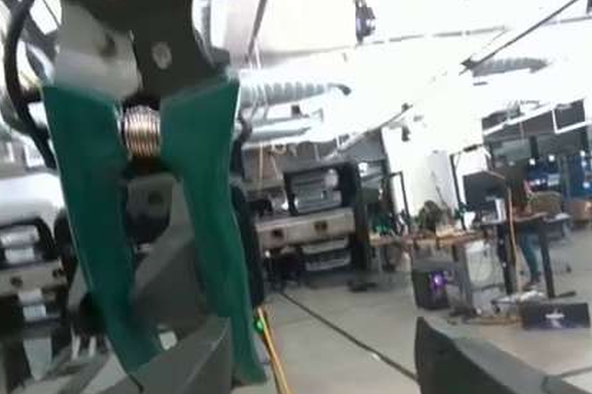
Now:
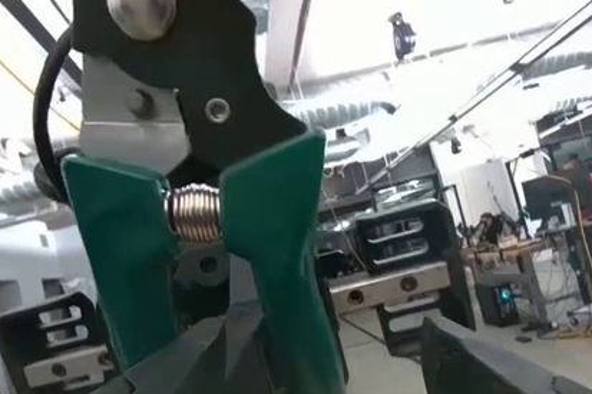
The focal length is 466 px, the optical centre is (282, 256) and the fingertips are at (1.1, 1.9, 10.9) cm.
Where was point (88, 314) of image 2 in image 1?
[44, 234]
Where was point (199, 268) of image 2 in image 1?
[147, 201]
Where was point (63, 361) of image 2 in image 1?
[20, 275]
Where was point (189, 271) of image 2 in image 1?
[139, 204]
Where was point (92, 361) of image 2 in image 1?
[47, 277]
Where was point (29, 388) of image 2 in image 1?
out of view
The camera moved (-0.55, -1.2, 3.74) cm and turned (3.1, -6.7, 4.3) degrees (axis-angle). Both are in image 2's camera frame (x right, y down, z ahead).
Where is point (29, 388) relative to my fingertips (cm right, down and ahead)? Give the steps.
Same point in image 1: out of view, so can't triangulate
Estimated depth: about 18.8 cm
Right of the camera = (x - centre x) * depth / focal length = (29 - 282) * 18.8 / 466 = -10.2 cm
Down from the camera = (y - centre y) * depth / focal length = (388 - 256) * 18.8 / 466 = 5.3 cm
From the fingertips = (right, down, depth) - fingertips = (-10.2, 5.3, 18.8) - (1.1, 1.9, 10.9) = (-11.3, 3.4, 7.9) cm
Would closing now pinch that exact spot? no
